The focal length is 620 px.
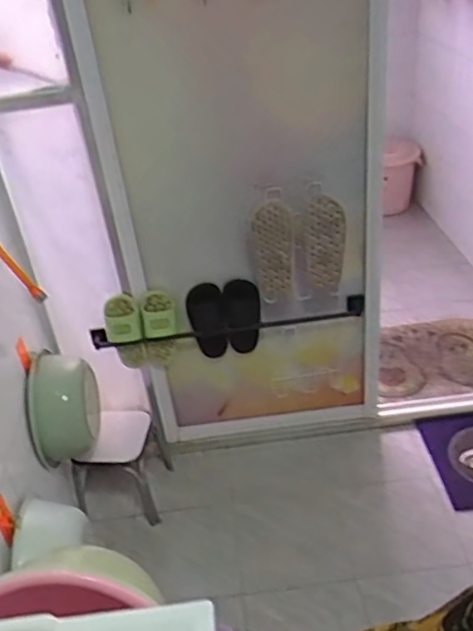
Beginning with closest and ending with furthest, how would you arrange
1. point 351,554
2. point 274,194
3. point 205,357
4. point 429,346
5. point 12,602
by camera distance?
point 12,602
point 274,194
point 351,554
point 205,357
point 429,346

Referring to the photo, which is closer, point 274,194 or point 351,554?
point 274,194

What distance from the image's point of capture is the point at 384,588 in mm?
1632

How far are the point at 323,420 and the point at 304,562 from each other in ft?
1.485

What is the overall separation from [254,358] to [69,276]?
0.591m

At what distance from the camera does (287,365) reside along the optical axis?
6.207 feet

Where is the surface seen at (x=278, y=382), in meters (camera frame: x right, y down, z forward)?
(0.131, 0.209, 1.920)

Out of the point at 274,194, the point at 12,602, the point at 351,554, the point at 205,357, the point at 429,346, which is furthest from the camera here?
the point at 429,346

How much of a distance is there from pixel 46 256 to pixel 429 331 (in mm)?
1460

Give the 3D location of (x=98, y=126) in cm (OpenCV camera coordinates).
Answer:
(-34.1, -46.6, 152.8)

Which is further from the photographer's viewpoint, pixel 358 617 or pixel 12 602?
pixel 358 617

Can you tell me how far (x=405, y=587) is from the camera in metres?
1.631

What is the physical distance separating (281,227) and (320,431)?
0.808 meters

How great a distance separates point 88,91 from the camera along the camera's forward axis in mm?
1479

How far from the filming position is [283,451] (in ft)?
6.755

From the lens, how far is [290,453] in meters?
2.067

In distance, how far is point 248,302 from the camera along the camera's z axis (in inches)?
67.40

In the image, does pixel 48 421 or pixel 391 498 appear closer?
pixel 48 421

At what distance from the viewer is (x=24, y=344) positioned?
62.87 inches

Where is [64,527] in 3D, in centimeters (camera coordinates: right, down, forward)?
(-40.2, 49.5, 143.4)

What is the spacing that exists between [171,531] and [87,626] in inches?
43.21

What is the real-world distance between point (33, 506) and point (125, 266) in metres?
0.679

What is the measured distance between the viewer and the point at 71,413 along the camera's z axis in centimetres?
166.3
